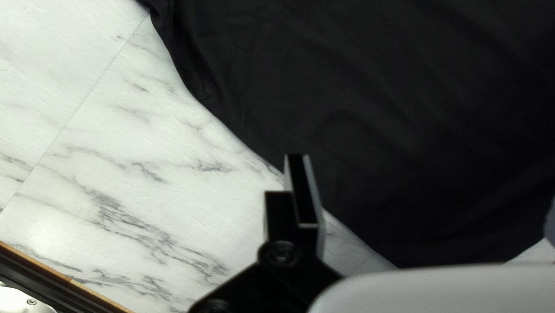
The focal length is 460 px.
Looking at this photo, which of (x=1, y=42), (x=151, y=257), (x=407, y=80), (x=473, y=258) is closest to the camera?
(x=1, y=42)

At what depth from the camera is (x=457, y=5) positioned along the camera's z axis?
356 mm

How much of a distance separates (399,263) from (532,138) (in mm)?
168

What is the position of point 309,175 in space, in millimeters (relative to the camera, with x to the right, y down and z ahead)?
(9, 6, 132)

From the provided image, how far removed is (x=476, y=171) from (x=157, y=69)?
0.295 meters

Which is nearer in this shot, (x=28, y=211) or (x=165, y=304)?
(x=28, y=211)

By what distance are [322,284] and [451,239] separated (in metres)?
0.405

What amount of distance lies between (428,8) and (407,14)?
0.053 ft

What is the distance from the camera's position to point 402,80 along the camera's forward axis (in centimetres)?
37.7

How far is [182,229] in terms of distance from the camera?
1.385 feet

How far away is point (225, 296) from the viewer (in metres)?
0.100

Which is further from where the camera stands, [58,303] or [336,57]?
[58,303]

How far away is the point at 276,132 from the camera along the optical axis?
37.8 cm

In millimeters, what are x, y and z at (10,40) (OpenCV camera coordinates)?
(-198, -86, 325)

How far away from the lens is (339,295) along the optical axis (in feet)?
0.255

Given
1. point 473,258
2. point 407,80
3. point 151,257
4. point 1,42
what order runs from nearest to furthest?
point 1,42, point 407,80, point 151,257, point 473,258

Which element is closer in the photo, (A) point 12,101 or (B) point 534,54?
(A) point 12,101

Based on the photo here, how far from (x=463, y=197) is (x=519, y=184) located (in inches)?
2.03

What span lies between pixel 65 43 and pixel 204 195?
0.170m

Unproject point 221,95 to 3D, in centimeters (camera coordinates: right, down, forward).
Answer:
(-4.4, -4.7, 35.2)

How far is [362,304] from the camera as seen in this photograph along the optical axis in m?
0.075

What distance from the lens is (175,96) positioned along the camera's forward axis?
36.2 cm

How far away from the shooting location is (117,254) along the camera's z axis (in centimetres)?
42.6
